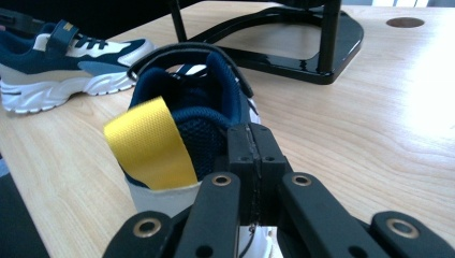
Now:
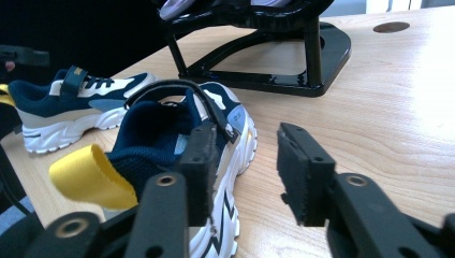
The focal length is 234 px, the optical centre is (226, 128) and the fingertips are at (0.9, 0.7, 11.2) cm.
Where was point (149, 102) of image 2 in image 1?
[160, 69]
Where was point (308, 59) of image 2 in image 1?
[322, 43]
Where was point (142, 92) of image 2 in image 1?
[151, 57]
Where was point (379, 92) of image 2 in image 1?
[389, 87]
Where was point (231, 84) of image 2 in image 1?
[235, 62]
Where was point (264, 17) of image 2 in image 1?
out of view
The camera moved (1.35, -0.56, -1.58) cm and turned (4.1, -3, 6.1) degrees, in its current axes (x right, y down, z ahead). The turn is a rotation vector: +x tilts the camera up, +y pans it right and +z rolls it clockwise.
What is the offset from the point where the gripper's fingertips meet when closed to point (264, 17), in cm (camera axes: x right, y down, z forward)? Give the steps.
Same point in image 1: out of view, so can't triangulate
Depth by eye ~ 24.7 cm
Right of the camera = (x - centre x) * depth / focal length = (264 - 226) * 24.7 / 234 = 4.0 cm
Down from the camera = (y - centre y) * depth / focal length = (17 - 128) * 24.7 / 234 = -11.7 cm
Offset = (right, down, depth) - fingertips = (4.0, -11.7, 24.7) - (0.9, 0.7, 11.2) = (3.1, -12.4, 13.5) cm
If I closed now, would that point be between the fingertips? no
